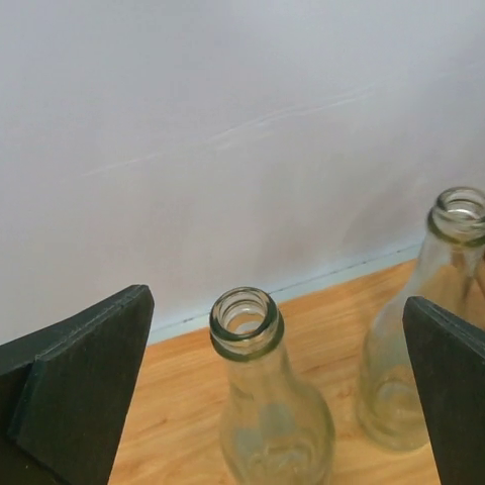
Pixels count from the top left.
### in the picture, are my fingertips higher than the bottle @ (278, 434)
yes

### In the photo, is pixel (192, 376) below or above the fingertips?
below

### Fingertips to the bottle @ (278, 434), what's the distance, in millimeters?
143

